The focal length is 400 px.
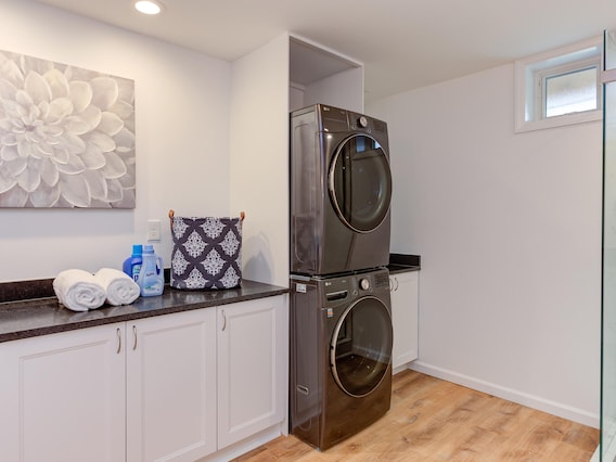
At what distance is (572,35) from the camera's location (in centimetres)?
229

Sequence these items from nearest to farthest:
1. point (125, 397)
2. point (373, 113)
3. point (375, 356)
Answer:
point (125, 397) → point (375, 356) → point (373, 113)

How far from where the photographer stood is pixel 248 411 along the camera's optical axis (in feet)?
6.76

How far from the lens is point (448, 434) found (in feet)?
7.54

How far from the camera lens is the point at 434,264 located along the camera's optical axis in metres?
3.12

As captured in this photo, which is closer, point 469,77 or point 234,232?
point 234,232

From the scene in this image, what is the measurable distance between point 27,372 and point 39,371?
36mm

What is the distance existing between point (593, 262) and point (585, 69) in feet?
3.92

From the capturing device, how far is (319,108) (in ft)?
6.88

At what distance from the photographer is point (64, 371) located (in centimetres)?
146

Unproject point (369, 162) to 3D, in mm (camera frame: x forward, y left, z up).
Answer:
(2329, -354, 400)

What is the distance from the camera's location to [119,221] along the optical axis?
214 cm

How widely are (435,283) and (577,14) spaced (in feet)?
6.14

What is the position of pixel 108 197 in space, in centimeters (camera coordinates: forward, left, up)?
(205, 104, 17)

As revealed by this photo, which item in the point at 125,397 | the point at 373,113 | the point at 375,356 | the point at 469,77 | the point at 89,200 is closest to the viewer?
the point at 125,397

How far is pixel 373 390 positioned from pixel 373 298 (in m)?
0.55

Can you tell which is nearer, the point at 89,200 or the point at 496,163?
the point at 89,200

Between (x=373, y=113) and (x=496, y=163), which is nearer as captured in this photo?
(x=496, y=163)

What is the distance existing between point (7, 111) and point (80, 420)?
137 centimetres

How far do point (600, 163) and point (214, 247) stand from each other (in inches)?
88.5

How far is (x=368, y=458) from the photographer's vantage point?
2064mm

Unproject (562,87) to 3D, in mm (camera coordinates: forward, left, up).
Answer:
(2622, -1634, 925)

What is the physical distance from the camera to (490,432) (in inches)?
91.5
